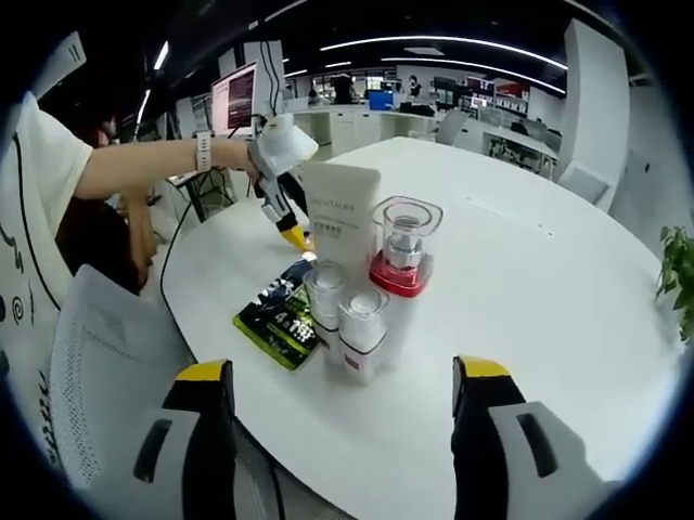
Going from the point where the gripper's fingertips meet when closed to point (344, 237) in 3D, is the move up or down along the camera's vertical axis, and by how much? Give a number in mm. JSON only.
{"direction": "up", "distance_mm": 71}

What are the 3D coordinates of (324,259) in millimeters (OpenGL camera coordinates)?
(-14, 1, -174)

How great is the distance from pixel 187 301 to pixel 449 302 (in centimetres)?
38.7

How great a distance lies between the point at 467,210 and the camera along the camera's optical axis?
445 millimetres

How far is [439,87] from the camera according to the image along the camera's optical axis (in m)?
3.46

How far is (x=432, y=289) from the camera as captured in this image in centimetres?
29.1

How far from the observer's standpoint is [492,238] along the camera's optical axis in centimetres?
36.6

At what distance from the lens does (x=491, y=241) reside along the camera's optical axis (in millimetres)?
362

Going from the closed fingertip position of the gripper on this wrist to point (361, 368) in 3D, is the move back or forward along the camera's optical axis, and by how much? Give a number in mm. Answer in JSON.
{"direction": "forward", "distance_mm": 43}

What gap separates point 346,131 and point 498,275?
278.0 cm

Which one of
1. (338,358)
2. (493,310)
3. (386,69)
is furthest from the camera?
(386,69)

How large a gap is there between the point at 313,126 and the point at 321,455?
3675 mm

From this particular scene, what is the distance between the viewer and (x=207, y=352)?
0.773 ft

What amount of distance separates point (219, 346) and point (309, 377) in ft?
0.41

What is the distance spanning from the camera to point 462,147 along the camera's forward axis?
1796 millimetres

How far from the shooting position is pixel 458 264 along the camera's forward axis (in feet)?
1.06

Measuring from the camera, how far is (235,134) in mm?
564

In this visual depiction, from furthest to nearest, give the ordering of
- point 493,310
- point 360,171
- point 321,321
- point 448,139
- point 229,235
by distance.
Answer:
point 448,139 → point 229,235 → point 493,310 → point 321,321 → point 360,171

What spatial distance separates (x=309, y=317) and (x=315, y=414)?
11.7cm

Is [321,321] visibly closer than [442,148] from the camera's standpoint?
Yes

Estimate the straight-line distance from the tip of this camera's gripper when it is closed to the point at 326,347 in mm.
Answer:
75

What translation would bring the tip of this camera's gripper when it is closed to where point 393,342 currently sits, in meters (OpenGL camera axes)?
(0.030, -0.013, -0.052)

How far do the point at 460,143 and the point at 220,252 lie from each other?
7.275ft

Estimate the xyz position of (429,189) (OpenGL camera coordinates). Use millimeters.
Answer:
(217, 182, -532)

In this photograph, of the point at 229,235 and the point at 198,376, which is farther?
the point at 229,235

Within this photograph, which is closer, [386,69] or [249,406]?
[249,406]

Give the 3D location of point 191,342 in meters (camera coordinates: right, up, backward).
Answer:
(-0.205, -0.110, -0.245)
